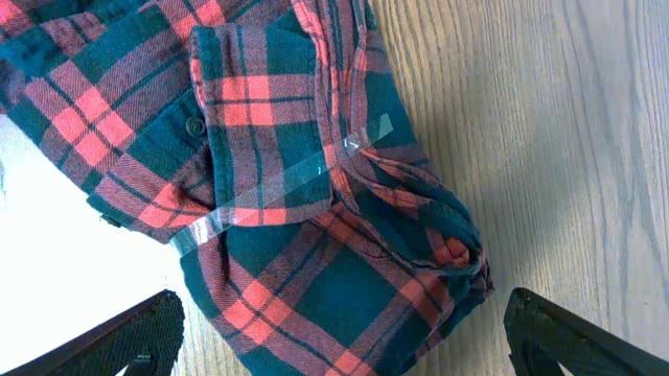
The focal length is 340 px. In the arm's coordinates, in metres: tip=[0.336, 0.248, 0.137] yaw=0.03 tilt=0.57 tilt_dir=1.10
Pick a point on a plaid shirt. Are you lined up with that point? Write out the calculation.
Plaid shirt: pixel (178, 97)
Spot straight below the gripper: (282, 255)
Error right in the image ≈ -0.056 m
Error up in the image ≈ 0.083 m
Image right, in the arm's axes = (cos(yaw), sin(yaw)) = (cos(0.03), sin(0.03)) = (1.000, 0.030)
Image up, in the arm's axes = (-sin(yaw), cos(yaw)) = (-0.030, 1.000)
Move = error right · image right + error up · image up = -0.056 · (1.000, 0.030) + 0.083 · (-0.030, 1.000) = (-0.058, 0.081) m
Target = tip + move = (0.336, 0.248) + (-0.058, 0.081) = (0.278, 0.329) m
Length of the move = √((-0.058)² + 0.081²) = 0.100 m
Lined up (within 0.02 m)? 0.100 ≥ 0.02, so no
